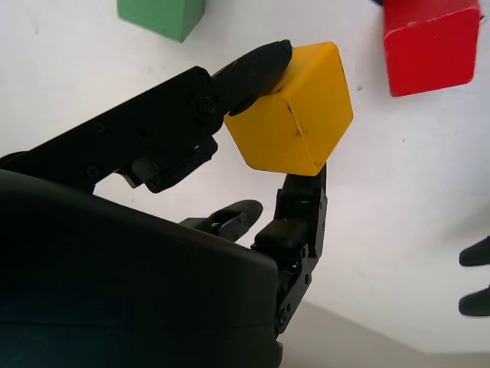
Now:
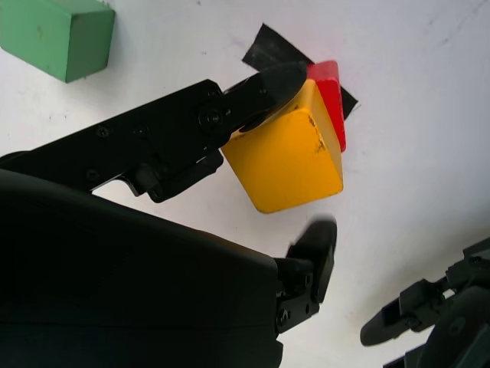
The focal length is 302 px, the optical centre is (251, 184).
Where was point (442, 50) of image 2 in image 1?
out of view
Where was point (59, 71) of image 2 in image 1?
[175, 33]
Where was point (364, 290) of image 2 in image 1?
[455, 205]
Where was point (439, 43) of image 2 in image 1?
out of view
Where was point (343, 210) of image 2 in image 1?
[444, 133]
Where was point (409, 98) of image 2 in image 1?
out of view
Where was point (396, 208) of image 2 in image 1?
out of view
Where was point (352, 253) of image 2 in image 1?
[448, 173]
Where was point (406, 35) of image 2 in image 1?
out of view
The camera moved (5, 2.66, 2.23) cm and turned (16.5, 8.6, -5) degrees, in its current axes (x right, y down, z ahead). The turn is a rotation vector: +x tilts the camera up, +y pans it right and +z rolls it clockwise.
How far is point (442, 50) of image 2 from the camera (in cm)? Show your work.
Same point in image 1: out of view, so can't triangulate
Estimated depth: about 19.1 cm
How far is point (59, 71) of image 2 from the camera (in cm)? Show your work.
Same point in image 1: (175, 33)
Lens distortion: small
Corrected for the turn = (175, 33) rotated by (-16.5, -8.6, 5) degrees = (144, 119)
Shift in x = 144 - 59 = 85 px
Pixels from centre = 144 - 251 = -107 px
Depth = (focal length * move right - pixels from centre * move ahead) / shift = (302 * 5 - (-107) * 2.23) / 85 = (1510 - (-238.61)) / 85 = 1748.61 / 85 = 20.6 cm
